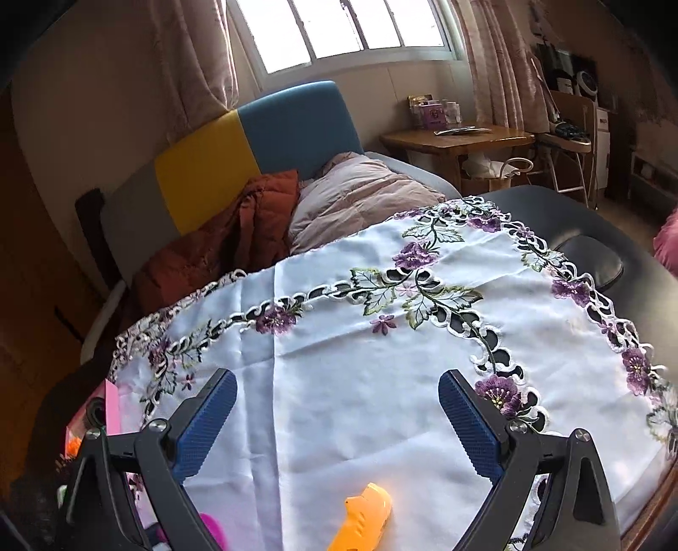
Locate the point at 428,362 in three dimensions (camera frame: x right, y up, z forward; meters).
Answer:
(0.089, -0.063, 0.237)

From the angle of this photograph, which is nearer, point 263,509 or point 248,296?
point 263,509

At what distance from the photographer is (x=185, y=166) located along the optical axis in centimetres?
74.5

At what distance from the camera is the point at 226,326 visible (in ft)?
1.18

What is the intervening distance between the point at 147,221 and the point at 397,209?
91.5 cm

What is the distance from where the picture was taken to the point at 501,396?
7.19 inches

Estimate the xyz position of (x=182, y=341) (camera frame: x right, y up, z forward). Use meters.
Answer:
(-0.248, -0.072, 0.363)

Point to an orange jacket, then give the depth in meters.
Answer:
[220, 246], 0.639 meters

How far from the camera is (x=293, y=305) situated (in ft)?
1.17

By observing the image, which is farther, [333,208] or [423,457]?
[333,208]

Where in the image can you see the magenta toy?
[213,529]

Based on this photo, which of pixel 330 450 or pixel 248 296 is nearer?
pixel 330 450

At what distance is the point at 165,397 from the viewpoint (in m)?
0.28

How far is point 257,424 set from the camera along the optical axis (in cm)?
23.3

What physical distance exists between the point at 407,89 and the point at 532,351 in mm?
1352

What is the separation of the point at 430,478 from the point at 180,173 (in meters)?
1.06

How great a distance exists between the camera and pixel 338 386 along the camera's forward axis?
0.25 m

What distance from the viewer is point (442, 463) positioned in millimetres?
161

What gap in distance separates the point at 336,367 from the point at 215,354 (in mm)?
177
